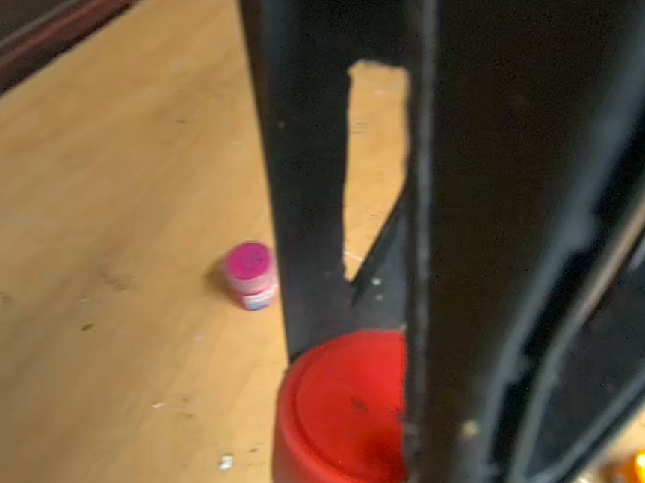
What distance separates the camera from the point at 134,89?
20.04 inches

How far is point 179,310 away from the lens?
0.358 m

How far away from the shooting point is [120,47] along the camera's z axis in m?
0.556

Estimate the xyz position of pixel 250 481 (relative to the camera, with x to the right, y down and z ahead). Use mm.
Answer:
(-38, 125, 290)

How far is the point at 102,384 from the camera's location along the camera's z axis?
0.328 m

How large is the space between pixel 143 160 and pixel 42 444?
22.5 cm

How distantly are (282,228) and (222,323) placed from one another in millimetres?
286

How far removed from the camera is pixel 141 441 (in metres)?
0.306

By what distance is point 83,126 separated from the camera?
477 millimetres

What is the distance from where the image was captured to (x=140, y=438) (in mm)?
307

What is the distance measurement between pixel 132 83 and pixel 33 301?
0.239 m

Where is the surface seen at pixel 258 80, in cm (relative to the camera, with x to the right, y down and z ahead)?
(-0.8, -2.0, 6.8)

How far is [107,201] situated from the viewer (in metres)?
0.421

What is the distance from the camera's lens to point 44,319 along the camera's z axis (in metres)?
0.357

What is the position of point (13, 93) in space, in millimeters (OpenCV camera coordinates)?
(-293, -134, 507)
